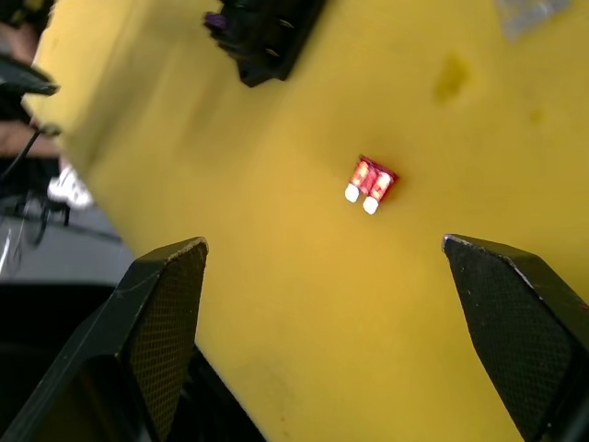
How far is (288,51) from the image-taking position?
0.18 meters

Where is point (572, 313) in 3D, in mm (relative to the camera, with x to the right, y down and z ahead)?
(48, 16, 61)

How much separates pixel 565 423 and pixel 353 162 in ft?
0.37

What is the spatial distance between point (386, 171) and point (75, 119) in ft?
1.17

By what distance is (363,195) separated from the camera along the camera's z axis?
0.15m

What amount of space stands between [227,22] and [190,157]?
8.8 centimetres

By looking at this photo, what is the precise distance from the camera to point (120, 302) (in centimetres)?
6.6

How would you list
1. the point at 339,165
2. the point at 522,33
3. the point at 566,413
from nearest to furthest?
the point at 566,413, the point at 522,33, the point at 339,165

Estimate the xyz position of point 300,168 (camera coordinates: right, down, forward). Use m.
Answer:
(0.003, -0.024, 0.175)

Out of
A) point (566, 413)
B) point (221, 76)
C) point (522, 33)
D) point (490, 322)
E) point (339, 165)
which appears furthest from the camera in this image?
point (221, 76)

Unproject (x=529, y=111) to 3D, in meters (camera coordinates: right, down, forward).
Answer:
(0.077, -0.035, 0.116)

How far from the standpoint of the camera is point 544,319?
2.49 inches

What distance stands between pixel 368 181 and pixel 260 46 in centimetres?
9.1

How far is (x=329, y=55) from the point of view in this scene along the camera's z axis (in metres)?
0.18

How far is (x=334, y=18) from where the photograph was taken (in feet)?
0.58

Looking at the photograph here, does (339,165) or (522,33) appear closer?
(522,33)

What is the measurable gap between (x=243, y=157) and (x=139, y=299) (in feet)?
0.47

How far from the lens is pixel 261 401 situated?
17.2cm

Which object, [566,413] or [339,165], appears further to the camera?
[339,165]

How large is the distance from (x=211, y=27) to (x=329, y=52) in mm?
59

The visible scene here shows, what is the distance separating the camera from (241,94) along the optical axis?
0.21 m

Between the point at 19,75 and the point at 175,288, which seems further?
the point at 19,75

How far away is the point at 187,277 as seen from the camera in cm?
8.5
